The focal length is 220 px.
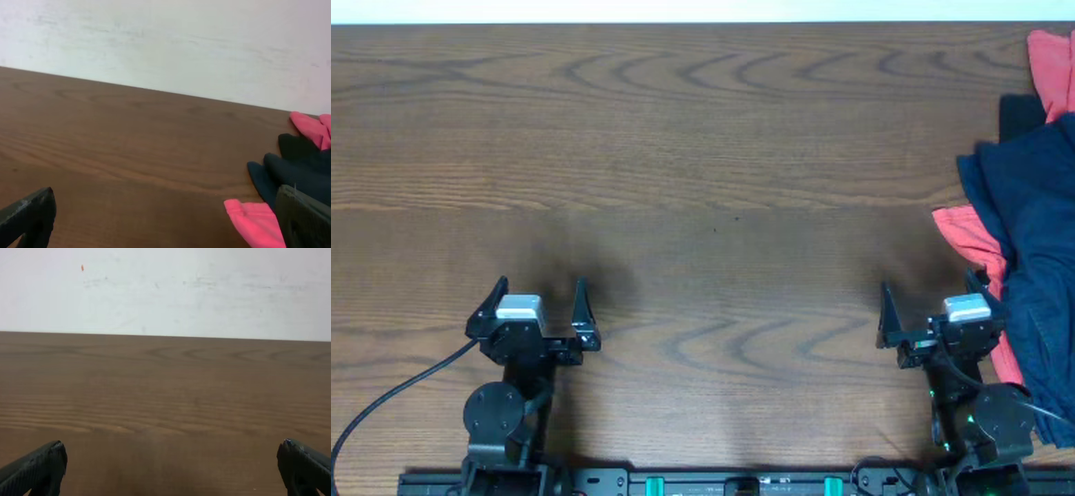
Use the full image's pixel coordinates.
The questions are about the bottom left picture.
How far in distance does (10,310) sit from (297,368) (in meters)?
0.720

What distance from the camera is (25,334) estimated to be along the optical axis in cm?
61.3

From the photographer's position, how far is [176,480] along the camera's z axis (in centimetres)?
26.0

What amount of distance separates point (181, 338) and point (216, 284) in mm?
161

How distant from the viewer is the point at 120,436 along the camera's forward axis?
31.5 cm

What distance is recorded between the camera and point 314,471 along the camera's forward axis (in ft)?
0.230

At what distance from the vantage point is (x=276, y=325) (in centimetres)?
59.0

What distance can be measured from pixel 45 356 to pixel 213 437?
1.352 ft

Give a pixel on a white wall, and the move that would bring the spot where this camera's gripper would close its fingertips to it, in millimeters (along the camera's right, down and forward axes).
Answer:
[171,282], offset (14, -251, 448)

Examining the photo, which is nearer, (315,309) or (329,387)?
(329,387)

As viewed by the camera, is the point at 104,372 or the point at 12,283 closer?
the point at 104,372

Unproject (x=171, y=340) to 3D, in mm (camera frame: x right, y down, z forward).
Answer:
(18, -82, 592)

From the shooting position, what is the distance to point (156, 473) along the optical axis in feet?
0.877

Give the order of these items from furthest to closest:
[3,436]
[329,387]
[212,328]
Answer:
[212,328] → [329,387] → [3,436]

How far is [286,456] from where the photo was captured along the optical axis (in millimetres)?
87

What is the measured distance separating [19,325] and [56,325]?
3.86 inches

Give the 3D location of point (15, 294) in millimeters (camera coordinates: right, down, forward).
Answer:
(-373, -196, 569)

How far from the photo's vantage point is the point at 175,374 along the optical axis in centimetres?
45.4
